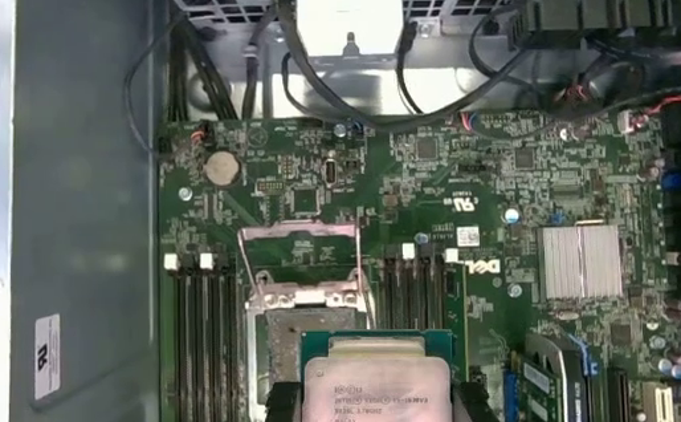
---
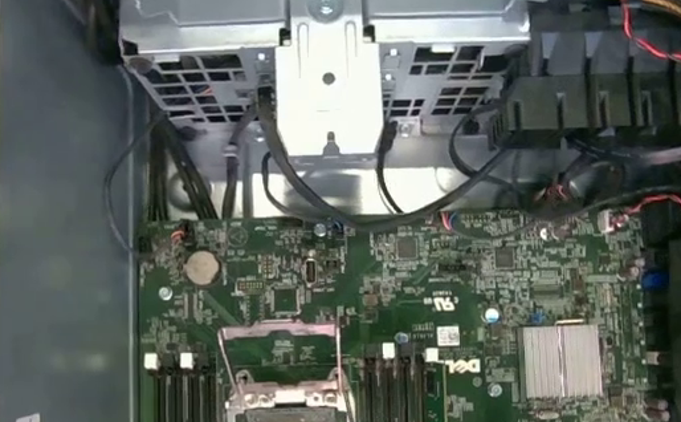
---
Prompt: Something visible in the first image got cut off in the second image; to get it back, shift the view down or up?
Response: Down

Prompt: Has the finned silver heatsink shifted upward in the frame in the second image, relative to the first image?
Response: No

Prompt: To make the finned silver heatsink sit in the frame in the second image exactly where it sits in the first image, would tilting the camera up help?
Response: No

